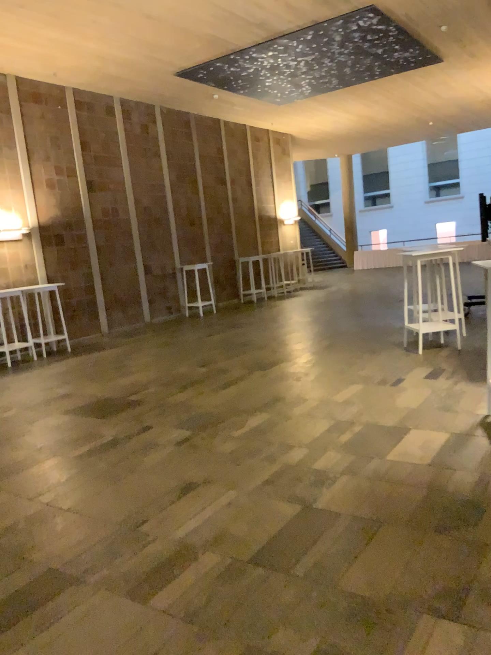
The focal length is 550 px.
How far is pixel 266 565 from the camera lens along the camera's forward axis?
2533 millimetres

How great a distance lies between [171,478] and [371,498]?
1296 millimetres

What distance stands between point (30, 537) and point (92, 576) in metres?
0.62

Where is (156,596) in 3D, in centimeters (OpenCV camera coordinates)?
(-39, 120, 239)

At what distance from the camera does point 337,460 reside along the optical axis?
3.61 meters

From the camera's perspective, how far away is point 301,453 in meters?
3.79

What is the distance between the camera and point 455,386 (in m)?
4.88

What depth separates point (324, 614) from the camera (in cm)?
217

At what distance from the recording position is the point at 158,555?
270cm

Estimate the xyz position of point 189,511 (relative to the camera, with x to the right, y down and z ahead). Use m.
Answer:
(-0.31, 1.09, 3.11)

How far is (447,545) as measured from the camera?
2.56 metres

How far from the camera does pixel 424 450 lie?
3621 mm

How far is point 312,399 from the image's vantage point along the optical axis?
493 centimetres

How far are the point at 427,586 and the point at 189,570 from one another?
1.06 m

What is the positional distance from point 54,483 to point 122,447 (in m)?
0.65

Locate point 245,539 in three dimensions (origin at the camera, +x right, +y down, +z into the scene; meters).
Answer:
(0.01, 1.11, 2.77)
